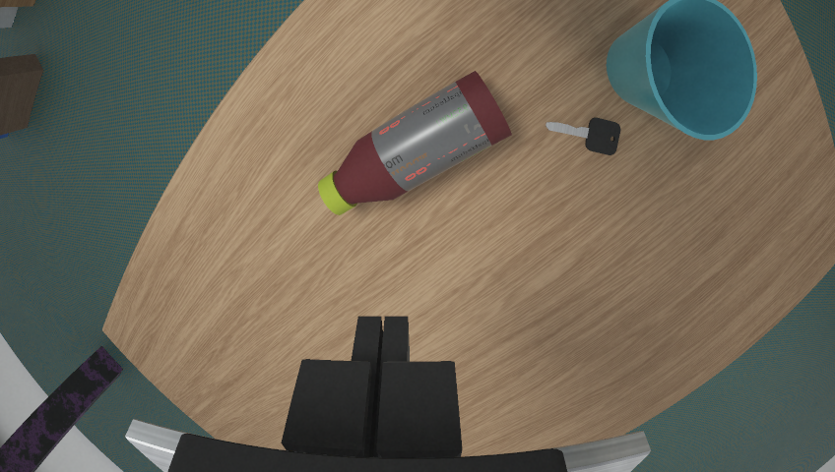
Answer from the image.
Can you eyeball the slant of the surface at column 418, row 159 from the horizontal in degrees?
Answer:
16
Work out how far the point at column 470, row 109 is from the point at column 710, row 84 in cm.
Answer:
16.9
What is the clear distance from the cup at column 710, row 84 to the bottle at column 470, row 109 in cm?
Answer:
8.3
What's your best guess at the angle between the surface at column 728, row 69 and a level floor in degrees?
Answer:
82
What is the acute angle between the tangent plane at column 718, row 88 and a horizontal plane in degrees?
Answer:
82
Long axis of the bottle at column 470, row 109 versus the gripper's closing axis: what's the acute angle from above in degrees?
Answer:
30
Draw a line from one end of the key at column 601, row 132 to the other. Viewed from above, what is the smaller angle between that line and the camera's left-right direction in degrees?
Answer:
6
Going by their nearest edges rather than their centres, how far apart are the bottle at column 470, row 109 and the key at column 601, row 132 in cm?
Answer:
3.2
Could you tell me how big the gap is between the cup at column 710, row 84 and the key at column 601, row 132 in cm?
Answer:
1.8
